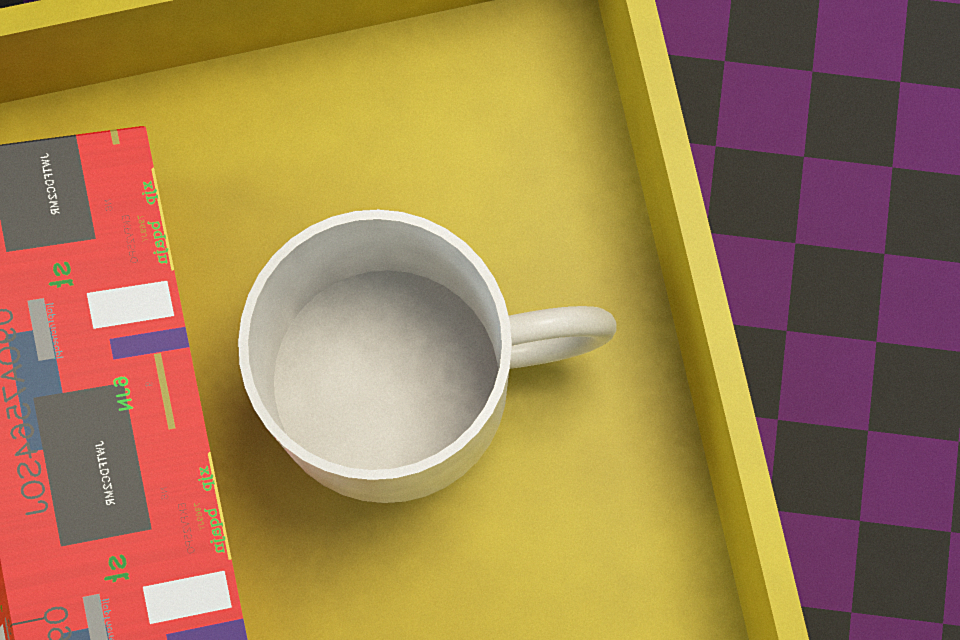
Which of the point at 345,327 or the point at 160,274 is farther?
the point at 345,327

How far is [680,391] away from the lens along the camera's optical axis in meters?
0.76

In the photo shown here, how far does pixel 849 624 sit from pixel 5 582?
0.957 feet

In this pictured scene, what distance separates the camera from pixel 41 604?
26.07 inches

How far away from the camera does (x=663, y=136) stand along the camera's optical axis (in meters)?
0.70

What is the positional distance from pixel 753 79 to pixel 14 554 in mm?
316

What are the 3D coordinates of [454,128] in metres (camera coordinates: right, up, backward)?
(-0.009, 0.070, -0.773)

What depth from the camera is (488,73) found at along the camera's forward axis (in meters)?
0.78

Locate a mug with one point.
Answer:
(391,352)

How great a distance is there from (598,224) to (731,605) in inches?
5.66

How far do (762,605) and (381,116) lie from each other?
0.23 metres

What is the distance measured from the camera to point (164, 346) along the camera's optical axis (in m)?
0.69

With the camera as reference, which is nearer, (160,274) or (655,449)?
(160,274)

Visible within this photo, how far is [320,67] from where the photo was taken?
30.59 inches

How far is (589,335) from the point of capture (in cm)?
69.0

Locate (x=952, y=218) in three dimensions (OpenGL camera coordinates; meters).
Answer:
(0.172, 0.037, -0.771)

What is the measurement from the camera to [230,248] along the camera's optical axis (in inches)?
30.15
